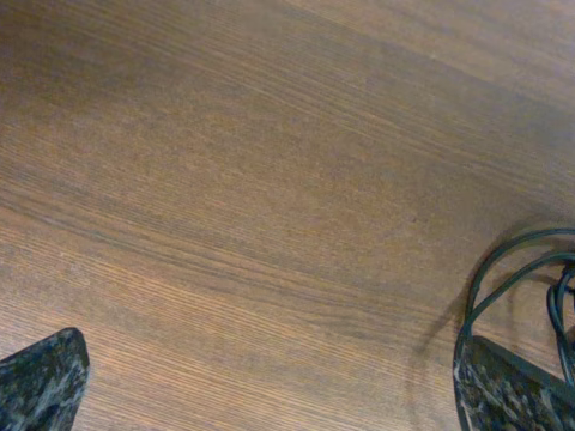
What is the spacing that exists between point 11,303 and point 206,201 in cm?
15.5

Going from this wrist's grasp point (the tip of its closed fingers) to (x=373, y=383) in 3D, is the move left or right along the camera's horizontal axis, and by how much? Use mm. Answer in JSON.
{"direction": "right", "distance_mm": 68}

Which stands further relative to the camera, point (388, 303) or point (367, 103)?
point (367, 103)

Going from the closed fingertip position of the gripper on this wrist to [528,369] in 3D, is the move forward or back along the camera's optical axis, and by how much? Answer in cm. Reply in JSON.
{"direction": "back", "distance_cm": 2.0}

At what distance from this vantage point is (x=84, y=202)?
294 mm

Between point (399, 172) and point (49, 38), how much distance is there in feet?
1.049

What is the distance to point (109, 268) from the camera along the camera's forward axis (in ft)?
0.939

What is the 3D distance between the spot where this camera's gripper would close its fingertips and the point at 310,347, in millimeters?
214

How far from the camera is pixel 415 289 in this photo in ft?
1.056

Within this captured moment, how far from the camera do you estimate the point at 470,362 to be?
0.306ft

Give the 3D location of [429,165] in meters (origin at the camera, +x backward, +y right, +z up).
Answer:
(-0.352, 0.128, 0.045)

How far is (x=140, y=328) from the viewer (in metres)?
0.280

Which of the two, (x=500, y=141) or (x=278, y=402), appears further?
(x=500, y=141)

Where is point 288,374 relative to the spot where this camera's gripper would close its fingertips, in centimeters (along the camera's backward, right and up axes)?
(-19.5, 0.3, -8.5)

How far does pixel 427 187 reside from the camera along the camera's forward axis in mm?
347

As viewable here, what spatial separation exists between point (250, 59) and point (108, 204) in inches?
6.93

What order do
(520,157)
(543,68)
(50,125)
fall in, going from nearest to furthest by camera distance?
(50,125) < (520,157) < (543,68)

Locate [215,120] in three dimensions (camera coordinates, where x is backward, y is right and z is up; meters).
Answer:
(-0.329, -0.061, 0.080)

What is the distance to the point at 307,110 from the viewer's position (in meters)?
0.345

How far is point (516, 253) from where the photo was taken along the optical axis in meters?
0.346

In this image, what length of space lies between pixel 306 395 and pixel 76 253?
20.1cm

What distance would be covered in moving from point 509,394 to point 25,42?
39.8 centimetres

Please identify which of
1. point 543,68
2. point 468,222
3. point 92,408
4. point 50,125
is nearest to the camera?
point 92,408

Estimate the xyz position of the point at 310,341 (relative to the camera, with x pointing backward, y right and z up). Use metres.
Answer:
(-0.298, 0.018, -0.097)

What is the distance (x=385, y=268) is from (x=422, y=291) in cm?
3.6

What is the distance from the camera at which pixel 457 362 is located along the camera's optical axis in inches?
12.27

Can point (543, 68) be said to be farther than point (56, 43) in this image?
Yes
